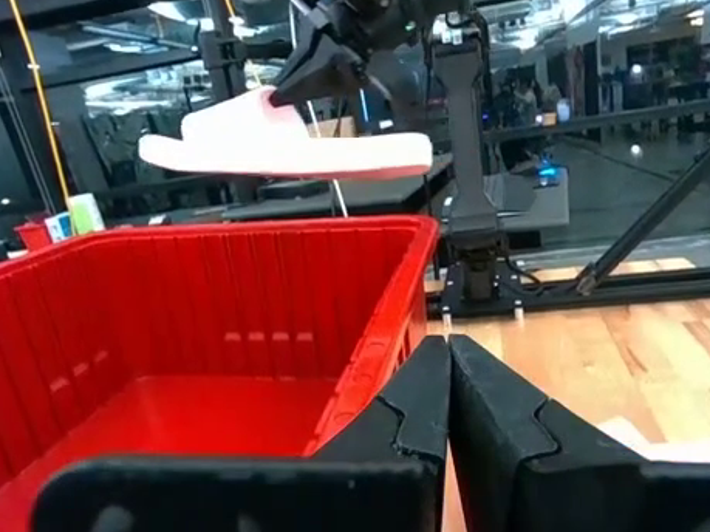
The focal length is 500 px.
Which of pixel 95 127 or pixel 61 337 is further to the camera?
pixel 95 127

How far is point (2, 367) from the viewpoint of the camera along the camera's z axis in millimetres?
524

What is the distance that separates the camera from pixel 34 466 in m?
0.543

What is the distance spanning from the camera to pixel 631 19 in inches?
121.42

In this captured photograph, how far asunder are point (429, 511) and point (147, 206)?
3.992m

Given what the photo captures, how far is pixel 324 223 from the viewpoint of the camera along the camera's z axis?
1.918 ft

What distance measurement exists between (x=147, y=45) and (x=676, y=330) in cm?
367.6

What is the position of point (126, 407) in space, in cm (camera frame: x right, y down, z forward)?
(-27.9, 17.4, 63.6)

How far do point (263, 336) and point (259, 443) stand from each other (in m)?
0.147

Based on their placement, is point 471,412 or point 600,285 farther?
point 600,285

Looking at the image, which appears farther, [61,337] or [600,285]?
[600,285]

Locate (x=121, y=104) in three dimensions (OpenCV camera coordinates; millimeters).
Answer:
(-1586, -1105, 3578)

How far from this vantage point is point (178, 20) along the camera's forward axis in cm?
336.1

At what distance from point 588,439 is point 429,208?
1.134 m

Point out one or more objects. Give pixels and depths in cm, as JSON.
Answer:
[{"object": "bin", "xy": [249, 345], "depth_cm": 65.0}]

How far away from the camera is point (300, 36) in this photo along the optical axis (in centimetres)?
45.2

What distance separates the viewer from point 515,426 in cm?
6.3

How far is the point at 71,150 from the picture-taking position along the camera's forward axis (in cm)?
370.0
